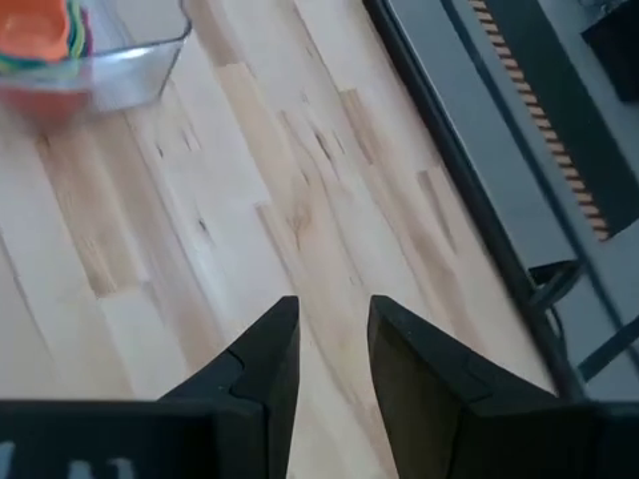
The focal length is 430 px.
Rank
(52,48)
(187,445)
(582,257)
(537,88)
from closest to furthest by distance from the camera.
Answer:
(187,445), (52,48), (582,257), (537,88)

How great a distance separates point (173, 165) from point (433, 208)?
0.289m

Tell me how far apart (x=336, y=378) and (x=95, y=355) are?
0.207m

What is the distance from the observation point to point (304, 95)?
47.1 centimetres

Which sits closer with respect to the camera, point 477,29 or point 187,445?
point 187,445

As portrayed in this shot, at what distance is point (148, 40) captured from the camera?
0.411 m

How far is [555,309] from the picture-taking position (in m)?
0.502

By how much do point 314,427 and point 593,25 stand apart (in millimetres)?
2793

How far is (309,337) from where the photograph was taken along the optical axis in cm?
40.1

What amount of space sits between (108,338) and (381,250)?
0.272 m

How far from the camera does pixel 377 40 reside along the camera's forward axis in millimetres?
539

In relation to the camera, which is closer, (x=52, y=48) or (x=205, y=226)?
(x=52, y=48)

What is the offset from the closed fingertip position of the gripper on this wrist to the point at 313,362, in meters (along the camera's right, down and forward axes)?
(-0.010, 0.094, 0.287)

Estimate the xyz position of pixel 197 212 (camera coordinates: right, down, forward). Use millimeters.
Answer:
(-110, -25, 387)

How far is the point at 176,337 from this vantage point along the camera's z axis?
1.154 ft

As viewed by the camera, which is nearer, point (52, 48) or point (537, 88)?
point (52, 48)

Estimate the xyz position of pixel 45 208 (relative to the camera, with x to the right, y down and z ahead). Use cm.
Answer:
(-22.0, -2.5, 33.5)

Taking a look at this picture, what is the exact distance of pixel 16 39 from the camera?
304 mm

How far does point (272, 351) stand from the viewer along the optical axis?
0.243 ft

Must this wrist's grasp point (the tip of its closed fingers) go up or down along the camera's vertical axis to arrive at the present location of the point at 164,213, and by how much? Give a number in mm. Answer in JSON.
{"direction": "up", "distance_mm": 41}

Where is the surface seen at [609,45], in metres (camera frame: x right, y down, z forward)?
(1.514, -1.016, 2.343)

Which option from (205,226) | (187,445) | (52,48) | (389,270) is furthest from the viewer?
(389,270)

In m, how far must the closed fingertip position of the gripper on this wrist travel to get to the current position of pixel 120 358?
0.283

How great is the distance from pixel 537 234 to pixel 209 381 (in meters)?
1.978

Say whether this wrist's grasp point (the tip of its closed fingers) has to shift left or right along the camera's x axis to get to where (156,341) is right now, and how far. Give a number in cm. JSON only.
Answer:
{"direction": "left", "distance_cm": 13.7}

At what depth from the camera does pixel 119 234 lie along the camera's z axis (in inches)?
13.92

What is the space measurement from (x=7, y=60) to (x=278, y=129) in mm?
236
